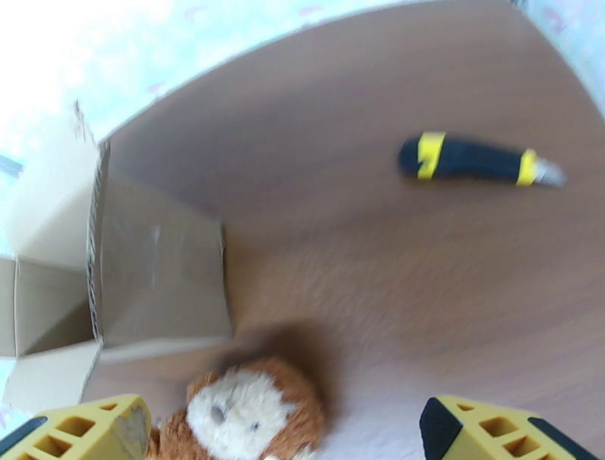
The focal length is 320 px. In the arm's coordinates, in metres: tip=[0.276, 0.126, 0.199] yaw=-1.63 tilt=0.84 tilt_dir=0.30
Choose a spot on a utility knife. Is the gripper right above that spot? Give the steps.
Utility knife: pixel (476, 160)
Where the gripper would land: (376, 368)
Error right in the picture ≈ 0.116 m
Error up in the picture ≈ 0.171 m
Picture right, in the arm's axes = (cos(yaw), sin(yaw)) = (cos(-1.63), sin(-1.63)) = (-0.059, -0.998)
Picture up, in the arm's axes = (-sin(yaw), cos(yaw)) = (0.998, -0.059)
Move = error right · picture right + error up · picture up = 0.116 · (-0.059, -0.998) + 0.171 · (0.998, -0.059) = (0.164, -0.126) m
Target = tip + move = (0.276, 0.126) + (0.164, -0.126) = (0.440, 0.000) m
Distance to move = √(0.164² + (-0.126)²) = 0.207 m
Lined up (within 0.02 m)? 0.207 ≥ 0.02, so no
